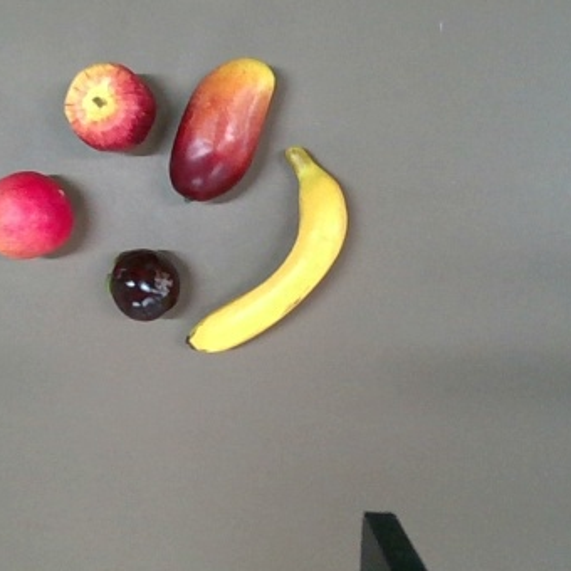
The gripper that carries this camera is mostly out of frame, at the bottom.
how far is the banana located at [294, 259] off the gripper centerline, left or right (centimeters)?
7.8 right
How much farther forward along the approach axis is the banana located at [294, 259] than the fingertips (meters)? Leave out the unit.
0.370
